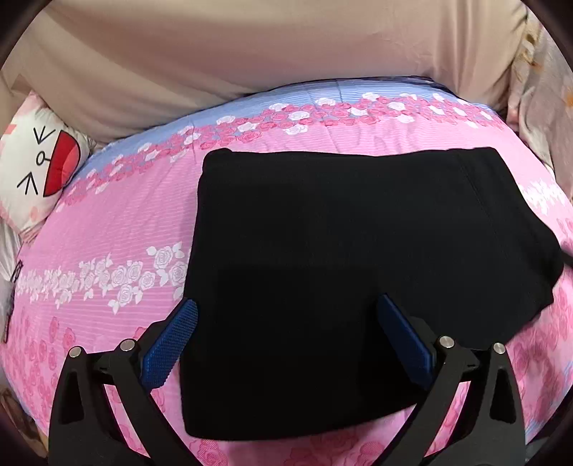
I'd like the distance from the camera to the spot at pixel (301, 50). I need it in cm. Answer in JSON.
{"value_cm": 29.8}
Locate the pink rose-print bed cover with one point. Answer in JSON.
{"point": [107, 233]}
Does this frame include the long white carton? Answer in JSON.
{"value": false}
